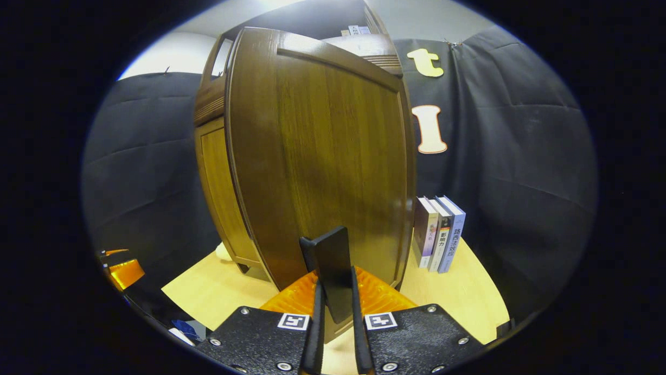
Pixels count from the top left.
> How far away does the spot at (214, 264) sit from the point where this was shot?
537 mm
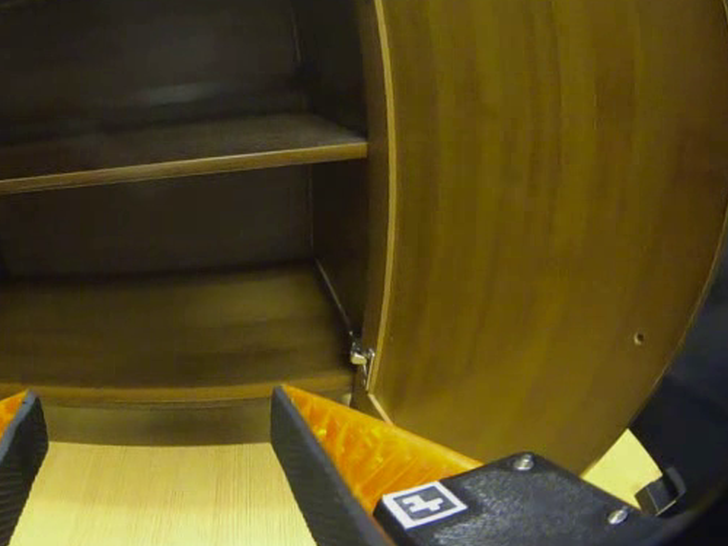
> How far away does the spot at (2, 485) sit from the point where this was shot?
82 mm
